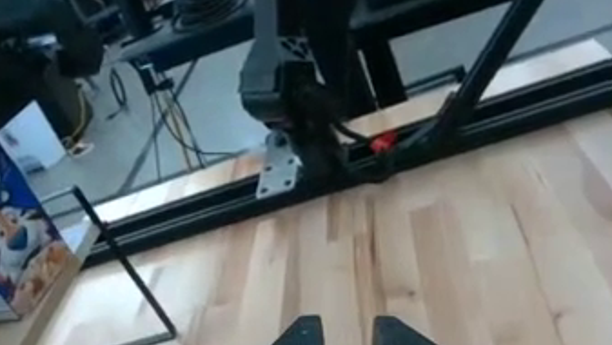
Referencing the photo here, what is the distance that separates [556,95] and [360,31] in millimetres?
409

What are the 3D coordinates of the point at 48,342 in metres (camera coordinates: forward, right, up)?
(0.635, -0.290, -0.190)

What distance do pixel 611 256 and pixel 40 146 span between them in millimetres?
4219

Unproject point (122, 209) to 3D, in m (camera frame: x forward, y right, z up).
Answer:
(0.870, -0.274, -0.056)

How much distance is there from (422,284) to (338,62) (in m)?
0.649

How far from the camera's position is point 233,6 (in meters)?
1.068

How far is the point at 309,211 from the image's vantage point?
0.671 metres

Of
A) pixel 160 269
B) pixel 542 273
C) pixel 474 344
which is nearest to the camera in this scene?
pixel 474 344

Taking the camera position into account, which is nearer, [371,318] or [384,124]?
[371,318]

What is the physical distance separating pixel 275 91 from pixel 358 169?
0.437ft

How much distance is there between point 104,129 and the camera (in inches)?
172.25

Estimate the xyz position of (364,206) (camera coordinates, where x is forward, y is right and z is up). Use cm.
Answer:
(63.9, 6.2, -3.7)

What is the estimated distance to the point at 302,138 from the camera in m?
0.679

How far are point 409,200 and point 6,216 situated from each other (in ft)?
1.245

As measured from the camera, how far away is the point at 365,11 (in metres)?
1.018

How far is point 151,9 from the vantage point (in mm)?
1173

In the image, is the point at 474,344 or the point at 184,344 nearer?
the point at 474,344

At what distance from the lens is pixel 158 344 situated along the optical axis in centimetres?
56.1

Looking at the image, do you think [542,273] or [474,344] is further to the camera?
[542,273]

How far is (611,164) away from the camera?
1.790ft

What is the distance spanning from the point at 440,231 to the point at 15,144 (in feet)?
13.518

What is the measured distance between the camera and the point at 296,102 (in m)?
0.638

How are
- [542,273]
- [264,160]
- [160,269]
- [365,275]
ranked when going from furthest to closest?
[264,160], [160,269], [365,275], [542,273]
